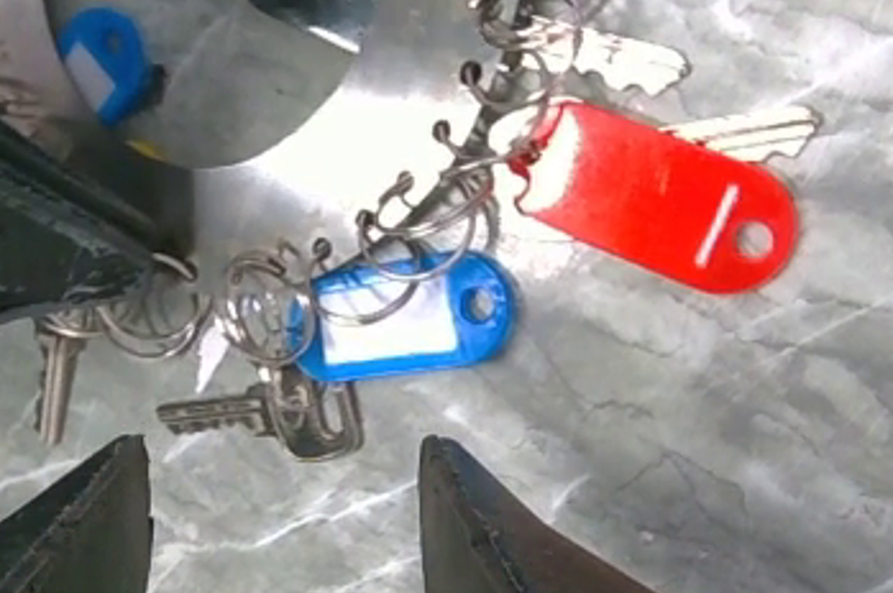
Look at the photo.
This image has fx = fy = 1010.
Along the camera's left-right direction, which way would the blue key located at (101, 47) have to move to get farther from the red key located at (681, 210): left or right?

left

If the camera image were flipped horizontally, on which side of the blue key located at (101, 47) would the red key located at (681, 210) appear, left or right?

left

